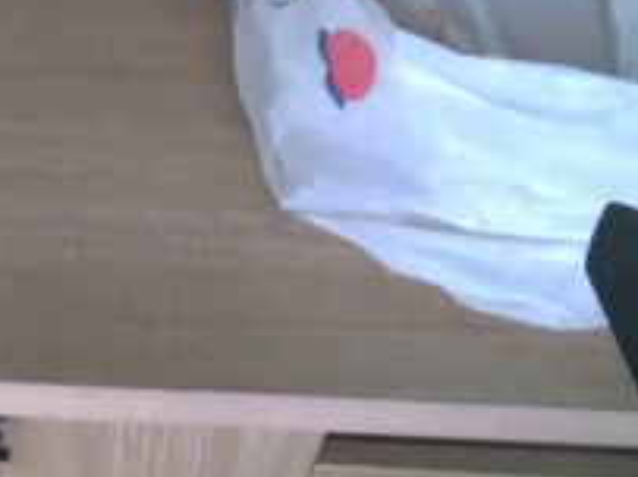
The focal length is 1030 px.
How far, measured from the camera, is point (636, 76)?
523 millimetres

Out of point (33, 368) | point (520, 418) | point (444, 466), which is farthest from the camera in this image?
point (444, 466)

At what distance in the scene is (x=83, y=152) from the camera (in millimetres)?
446

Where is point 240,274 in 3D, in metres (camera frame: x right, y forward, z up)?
(-0.034, 0.424, -0.015)

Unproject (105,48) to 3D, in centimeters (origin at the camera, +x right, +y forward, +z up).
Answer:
(-10.3, 48.4, 9.1)

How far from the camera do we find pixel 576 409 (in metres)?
0.422

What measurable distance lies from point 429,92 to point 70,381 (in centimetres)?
16.8

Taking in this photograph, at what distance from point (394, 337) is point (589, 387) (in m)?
0.077

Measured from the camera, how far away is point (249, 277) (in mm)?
424

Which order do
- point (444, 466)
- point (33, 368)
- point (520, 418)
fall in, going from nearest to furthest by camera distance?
point (33, 368), point (520, 418), point (444, 466)

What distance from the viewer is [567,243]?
0.407 m

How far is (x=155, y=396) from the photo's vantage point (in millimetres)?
388

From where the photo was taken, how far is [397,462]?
49.5 centimetres

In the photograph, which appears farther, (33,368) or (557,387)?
(557,387)

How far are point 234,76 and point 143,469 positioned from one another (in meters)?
0.193

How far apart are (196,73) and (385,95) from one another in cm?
13.2

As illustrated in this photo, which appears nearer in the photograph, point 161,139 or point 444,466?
point 161,139

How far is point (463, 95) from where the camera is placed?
374 mm

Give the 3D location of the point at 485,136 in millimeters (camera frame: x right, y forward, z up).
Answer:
(55, 380, 35)

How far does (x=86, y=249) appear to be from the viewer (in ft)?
1.366

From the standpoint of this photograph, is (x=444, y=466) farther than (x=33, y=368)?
Yes

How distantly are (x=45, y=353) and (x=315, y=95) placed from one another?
14.4 centimetres

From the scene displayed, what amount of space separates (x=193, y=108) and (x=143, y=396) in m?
0.148
